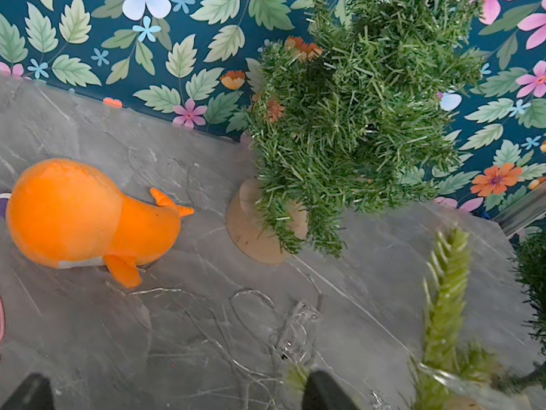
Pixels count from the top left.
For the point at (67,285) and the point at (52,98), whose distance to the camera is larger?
The point at (52,98)
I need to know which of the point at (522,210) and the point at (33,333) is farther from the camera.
The point at (522,210)
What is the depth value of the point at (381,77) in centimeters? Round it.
Around 37 cm
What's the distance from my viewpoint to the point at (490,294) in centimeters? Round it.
Around 79 cm
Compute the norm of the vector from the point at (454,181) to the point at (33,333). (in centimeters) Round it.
Around 80 cm
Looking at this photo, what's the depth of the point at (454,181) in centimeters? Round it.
Around 90 cm
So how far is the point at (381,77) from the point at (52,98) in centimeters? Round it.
Around 46 cm
